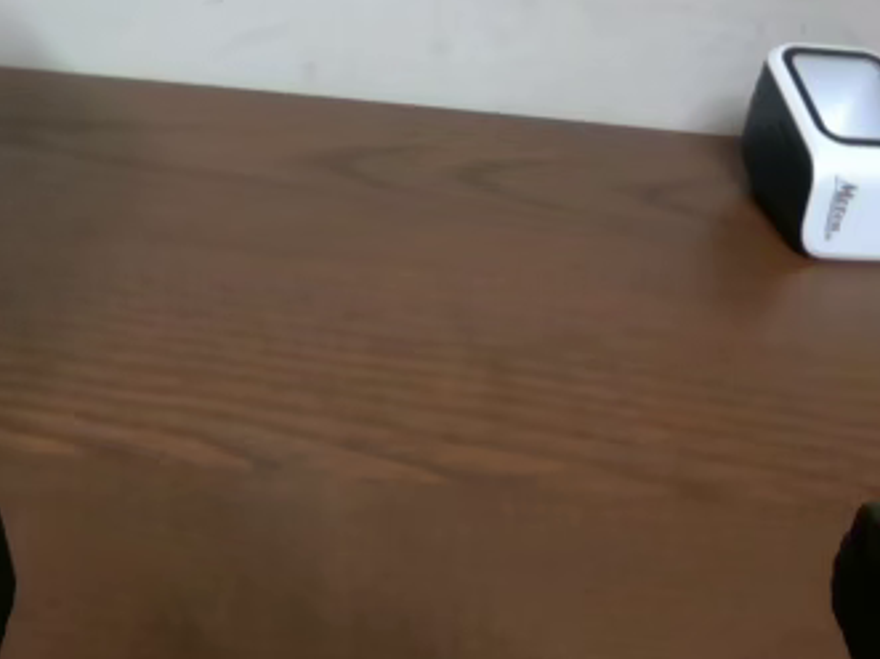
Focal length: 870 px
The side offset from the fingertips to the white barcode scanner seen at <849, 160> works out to 9.1 inches right.
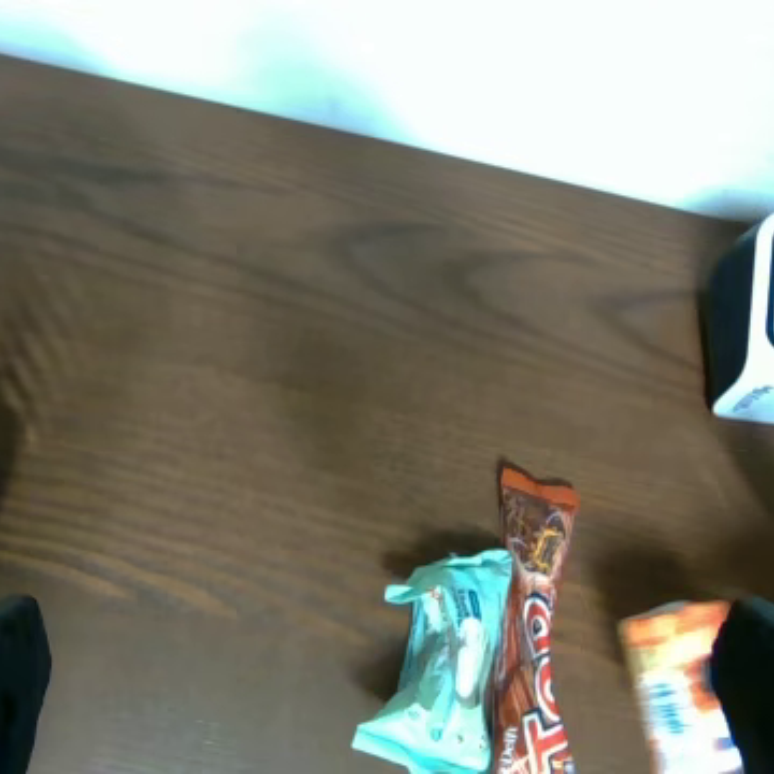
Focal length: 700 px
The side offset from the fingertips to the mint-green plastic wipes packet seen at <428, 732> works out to 1.0 inches right.
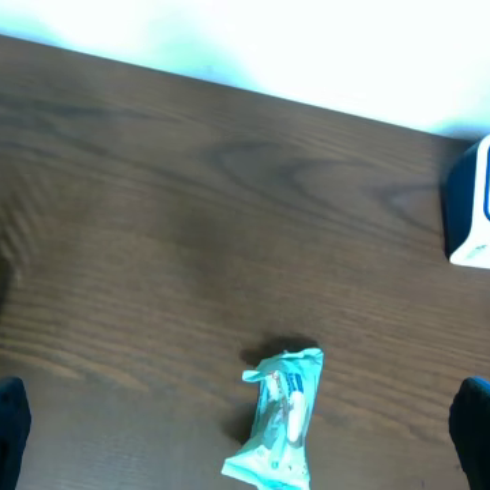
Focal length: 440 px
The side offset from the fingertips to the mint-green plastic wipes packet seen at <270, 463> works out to 1.0 inches right.
